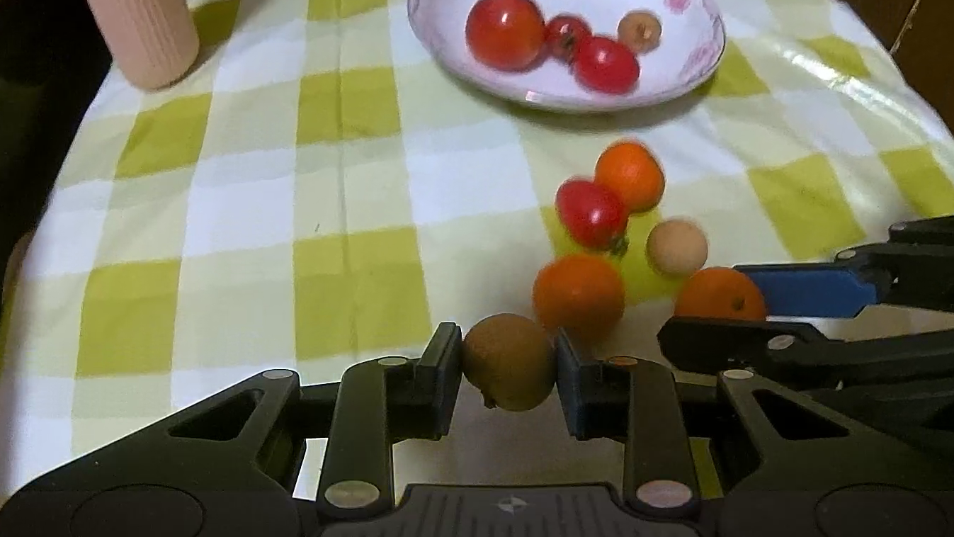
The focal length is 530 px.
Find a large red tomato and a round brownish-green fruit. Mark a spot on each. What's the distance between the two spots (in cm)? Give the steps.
Large red tomato: pixel (506, 23), depth ≈ 26.0 cm
Round brownish-green fruit: pixel (506, 358), depth ≈ 14.0 cm
Difference across the image ≈ 13.8 cm
Depth difference = 26.0 - 14.0 = 12.0 cm
Total distance = √(difference across the image² + depth difference²) = √(13.8² + 12.0²) = 18.3 cm
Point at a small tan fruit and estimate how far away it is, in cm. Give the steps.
Location: (676, 244)
Opposite edges: (677, 218), (677, 276)
Span in the image = 276 - 218 = 58 px
True span ≈ 2.4 cm
Distance from the camera = focal length · true span / span in the image = 530 · 2.4 / 58 = 21.9 cm
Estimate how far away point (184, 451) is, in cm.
6.2
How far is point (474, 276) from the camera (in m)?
0.220
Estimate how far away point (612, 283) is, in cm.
19.4
